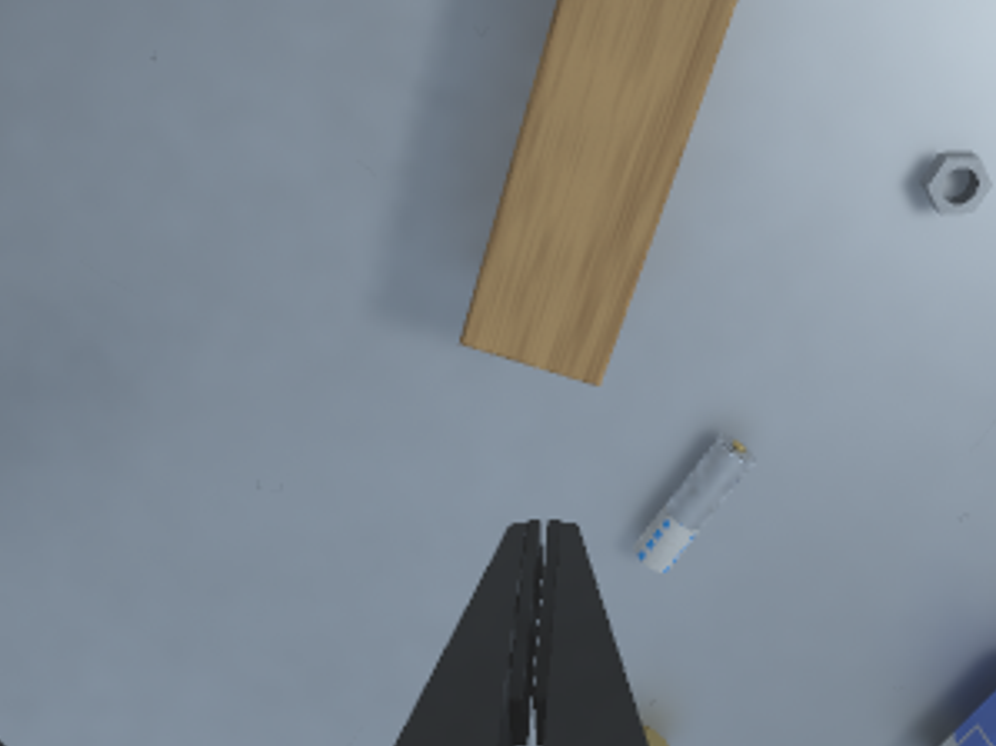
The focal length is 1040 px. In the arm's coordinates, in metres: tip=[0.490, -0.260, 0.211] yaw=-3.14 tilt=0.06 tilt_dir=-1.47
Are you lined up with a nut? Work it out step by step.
Nut: pixel (967, 194)
Where the gripper would land: (575, 259)
Gap right in the picture ≈ 0.113 m
Gap up in the picture ≈ 0.003 m
Picture right, in the arm's axes = (cos(yaw), sin(yaw)) = (cos(-3.14), sin(-3.14)) = (-1.000, -0.002)
Picture up, in the arm's axes = (-sin(yaw), cos(yaw)) = (0.002, -1.000)
Move = gap right · picture right + gap up · picture up = 0.113 · (-1.000, -0.002) + 0.003 · (0.002, -1.000) = (-0.113, -0.003) m
Target = tip + move = (0.490, -0.260) + (-0.113, -0.003) = (0.377, -0.263) m
Length of the move = √((-0.113)² + (-0.003)²) = 0.113 m
Lined up (within 0.02 m)? 0.113 ≥ 0.02, so no
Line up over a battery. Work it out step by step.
Battery: pixel (694, 504)
Where the gripper would land: (575, 259)
Gap right in the picture ≈ 0.034 m
Gap up in the picture ≈ -0.093 m
Picture right, in the arm's axes = (cos(yaw), sin(yaw)) = (cos(-3.14), sin(-3.14)) = (-1.000, -0.002)
Picture up, in the arm's axes = (-sin(yaw), cos(yaw)) = (0.002, -1.000)
Move = gap right · picture right + gap up · picture up = 0.034 · (-1.000, -0.002) + (-0.093) · (0.002, -1.000) = (-0.034, 0.093) m
Target = tip + move = (0.490, -0.260) + (-0.034, 0.093) = (0.456, -0.167) m
Length of the move = √((-0.034)² + 0.093²) = 0.099 m
Lined up before moving (within 0.02 m)? 0.099 ≥ 0.02, so no
